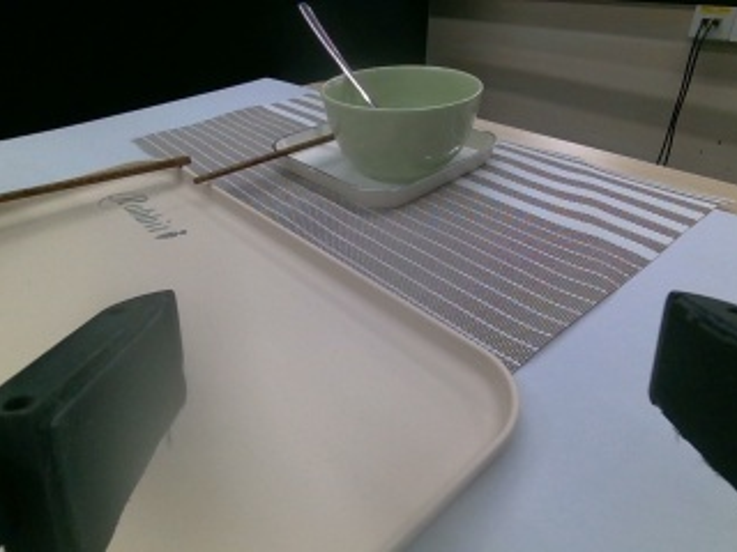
point (x=498, y=58) distance to camera	1429 millimeters
which farther point (x=312, y=261) vs point (x=719, y=33)	point (x=719, y=33)
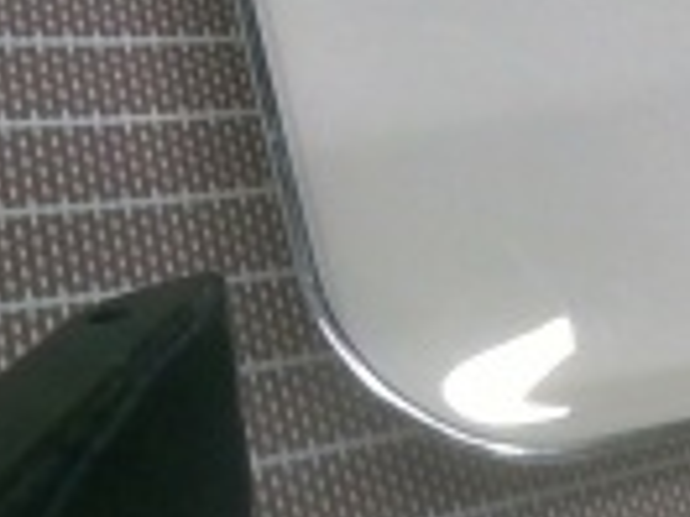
point (x=457, y=347) distance to camera	162 millimeters
